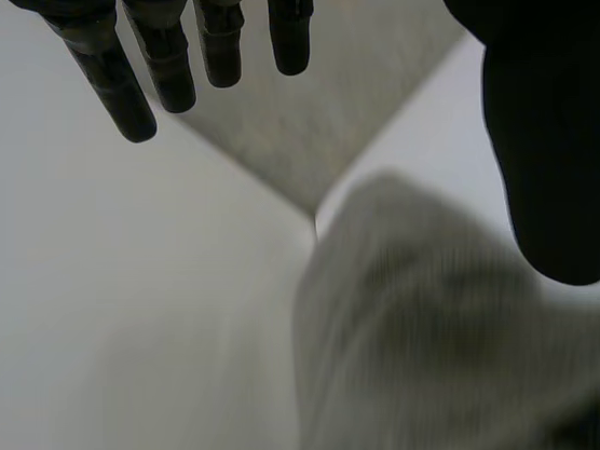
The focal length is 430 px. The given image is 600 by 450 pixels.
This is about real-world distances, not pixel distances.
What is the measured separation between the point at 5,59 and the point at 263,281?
33.6 centimetres

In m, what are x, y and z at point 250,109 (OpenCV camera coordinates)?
(-0.067, -0.158, 0.584)

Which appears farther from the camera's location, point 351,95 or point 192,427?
point 351,95

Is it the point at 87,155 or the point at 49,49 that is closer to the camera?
the point at 87,155

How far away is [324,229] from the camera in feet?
1.877

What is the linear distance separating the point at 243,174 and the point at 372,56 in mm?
235

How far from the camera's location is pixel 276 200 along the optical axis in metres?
0.604

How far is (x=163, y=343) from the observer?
0.322 m

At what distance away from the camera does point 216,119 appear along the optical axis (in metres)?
0.588

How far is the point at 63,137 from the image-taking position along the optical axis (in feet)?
1.302

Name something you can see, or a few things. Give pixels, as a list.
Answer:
- cloth (442, 338)

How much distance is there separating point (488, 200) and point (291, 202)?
364 millimetres

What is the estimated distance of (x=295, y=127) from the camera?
597 mm

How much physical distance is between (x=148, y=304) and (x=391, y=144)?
35.9cm

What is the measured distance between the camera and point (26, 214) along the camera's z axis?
1.075 feet

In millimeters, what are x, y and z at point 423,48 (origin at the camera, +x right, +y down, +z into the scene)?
(164, -234, 561)

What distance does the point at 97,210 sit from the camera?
1.197 feet

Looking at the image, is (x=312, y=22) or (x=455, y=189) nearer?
(x=455, y=189)
